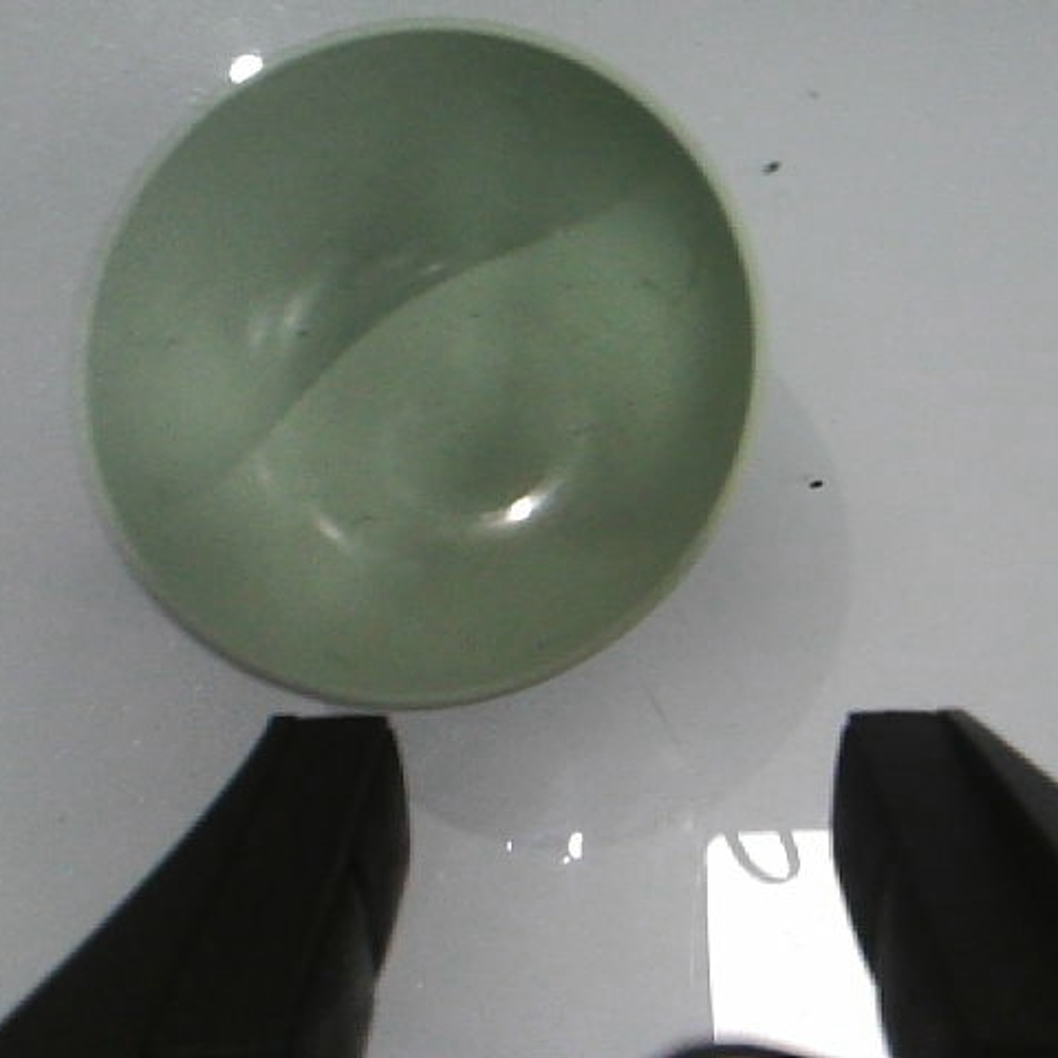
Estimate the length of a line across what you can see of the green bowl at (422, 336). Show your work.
Actual span ≈ 13.6 cm
Opposite edges: (87, 366), (752, 366)
Span in the image = 752 - 87 = 665 px
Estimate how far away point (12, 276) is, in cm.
27.8
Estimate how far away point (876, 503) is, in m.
0.27
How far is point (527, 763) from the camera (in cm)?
26.3
